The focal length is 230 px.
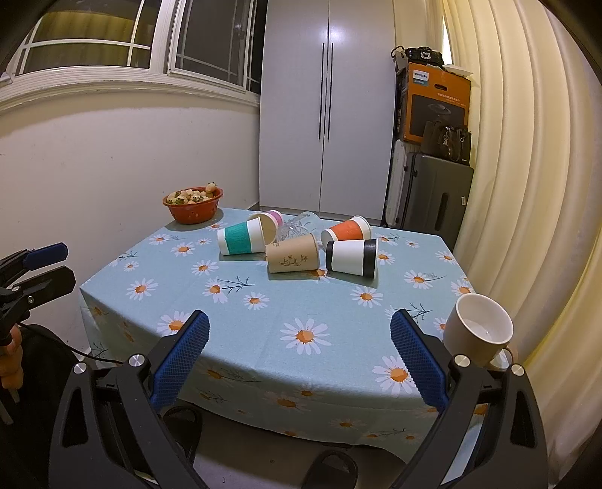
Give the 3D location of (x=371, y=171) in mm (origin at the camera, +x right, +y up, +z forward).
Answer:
(543, 578, 1578)

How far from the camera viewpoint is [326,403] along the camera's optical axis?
9.37 inches

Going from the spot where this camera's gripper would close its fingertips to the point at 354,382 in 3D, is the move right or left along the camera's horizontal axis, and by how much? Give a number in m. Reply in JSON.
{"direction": "right", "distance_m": 0.065}

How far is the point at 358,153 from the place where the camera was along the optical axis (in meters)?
1.54

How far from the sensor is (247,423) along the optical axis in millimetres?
354

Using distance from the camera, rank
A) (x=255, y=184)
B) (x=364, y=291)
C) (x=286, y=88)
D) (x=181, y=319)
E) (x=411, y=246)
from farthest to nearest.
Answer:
(x=255, y=184) → (x=286, y=88) → (x=411, y=246) → (x=364, y=291) → (x=181, y=319)

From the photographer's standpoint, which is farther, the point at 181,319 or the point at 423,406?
the point at 181,319

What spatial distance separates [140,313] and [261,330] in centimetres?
20.2

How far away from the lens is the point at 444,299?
1.166ft

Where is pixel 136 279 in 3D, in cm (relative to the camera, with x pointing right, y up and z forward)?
(-31.7, -5.8, 37.2)

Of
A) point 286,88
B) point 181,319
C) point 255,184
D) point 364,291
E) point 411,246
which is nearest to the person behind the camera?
point 181,319

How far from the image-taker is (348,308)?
34.4cm

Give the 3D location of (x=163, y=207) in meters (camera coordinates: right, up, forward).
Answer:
(-0.595, 0.191, 0.892)

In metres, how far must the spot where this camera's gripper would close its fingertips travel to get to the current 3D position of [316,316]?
0.21

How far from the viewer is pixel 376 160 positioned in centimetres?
153.1

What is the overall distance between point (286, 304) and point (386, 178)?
1530mm

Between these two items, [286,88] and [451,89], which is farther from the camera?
[286,88]

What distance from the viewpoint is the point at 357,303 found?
35.4 cm

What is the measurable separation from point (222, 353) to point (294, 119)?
1673 millimetres

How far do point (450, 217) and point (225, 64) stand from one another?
5.398 feet

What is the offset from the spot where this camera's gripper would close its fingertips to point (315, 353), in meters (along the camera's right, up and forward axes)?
(0.021, -0.093, 0.140)

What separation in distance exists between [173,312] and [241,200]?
56.18 inches

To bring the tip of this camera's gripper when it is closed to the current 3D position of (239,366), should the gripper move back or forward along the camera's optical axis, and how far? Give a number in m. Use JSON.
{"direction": "forward", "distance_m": 0.117}

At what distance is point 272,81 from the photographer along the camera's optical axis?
140.5 cm

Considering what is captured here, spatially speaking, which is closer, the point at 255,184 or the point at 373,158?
the point at 373,158

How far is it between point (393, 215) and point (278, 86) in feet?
4.21

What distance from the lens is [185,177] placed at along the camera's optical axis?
1.00m
